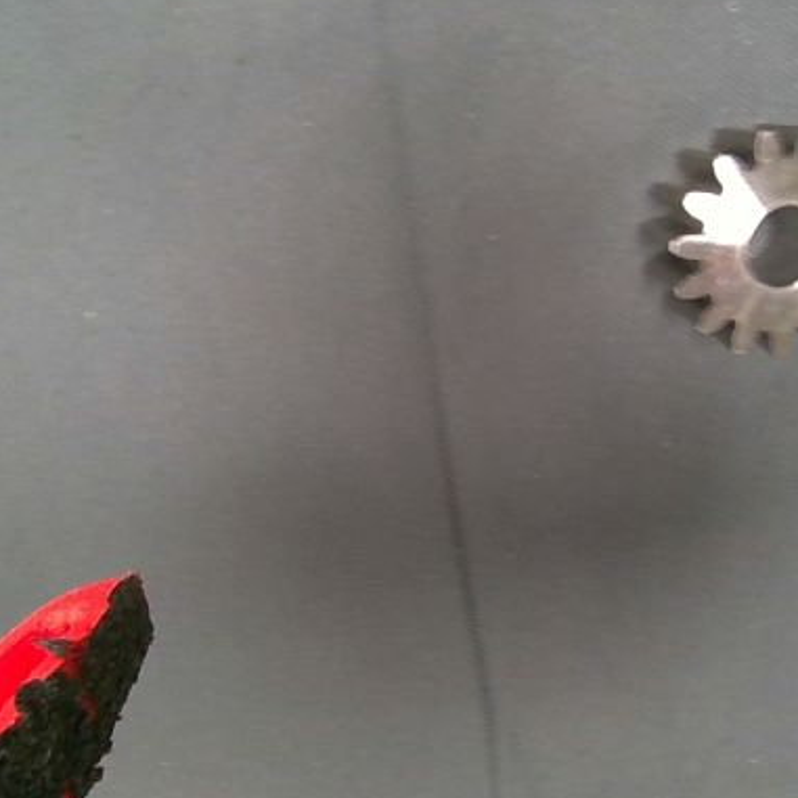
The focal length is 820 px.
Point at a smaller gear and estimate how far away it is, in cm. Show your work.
Pixel: (794, 185)
Endpoints: (774, 130), (785, 351)
Size in pixels = √((785 - 774)² + (351 - 130)²) = 221 px
True size ≈ 4.2 cm
Distance = focal length · true size / size in pixels = 820 · 4.2 / 221 = 15.6 cm
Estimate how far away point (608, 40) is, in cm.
16.5
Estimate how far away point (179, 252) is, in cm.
17.6
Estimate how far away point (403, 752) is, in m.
0.227
